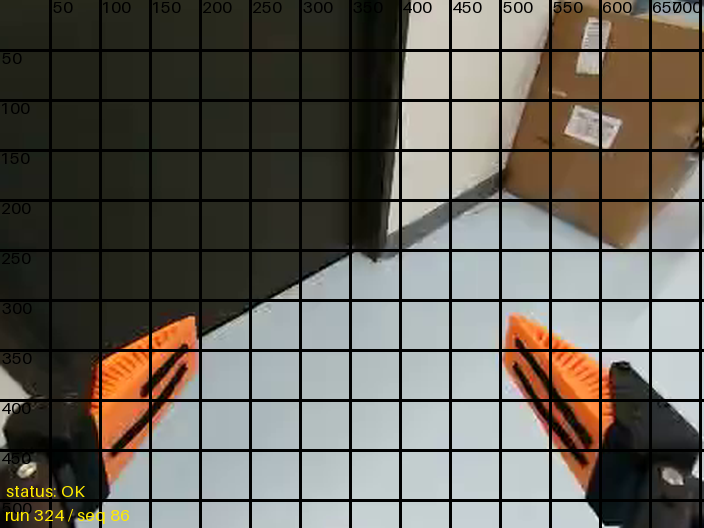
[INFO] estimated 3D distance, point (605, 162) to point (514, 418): 85.9 cm
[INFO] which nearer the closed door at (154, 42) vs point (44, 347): the closed door at (154, 42)
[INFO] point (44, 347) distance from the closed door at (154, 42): 58.8 cm
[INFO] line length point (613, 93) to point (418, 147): 60.5 cm
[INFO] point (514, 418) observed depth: 92.7 cm
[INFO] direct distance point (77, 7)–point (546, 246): 132.6 cm
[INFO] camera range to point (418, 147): 112.9 cm
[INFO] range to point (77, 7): 54.9 cm
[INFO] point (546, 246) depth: 134.1 cm
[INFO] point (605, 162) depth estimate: 128.3 cm
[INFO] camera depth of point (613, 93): 118.0 cm
